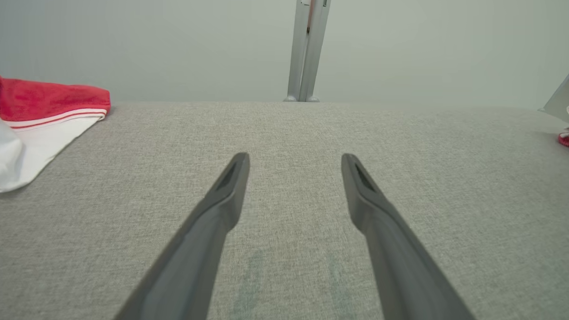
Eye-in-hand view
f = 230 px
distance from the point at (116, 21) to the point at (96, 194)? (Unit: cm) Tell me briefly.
Looks like 48.6 centimeters.
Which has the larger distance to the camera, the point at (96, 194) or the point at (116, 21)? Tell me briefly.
That would be the point at (116, 21).
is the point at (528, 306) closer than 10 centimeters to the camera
No
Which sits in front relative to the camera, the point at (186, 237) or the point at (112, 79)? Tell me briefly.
The point at (186, 237), it seems.
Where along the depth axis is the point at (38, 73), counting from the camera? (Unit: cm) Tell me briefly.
It's 50.3 centimeters away.
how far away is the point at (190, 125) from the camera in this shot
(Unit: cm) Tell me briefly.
Depth: 25.8 centimeters.
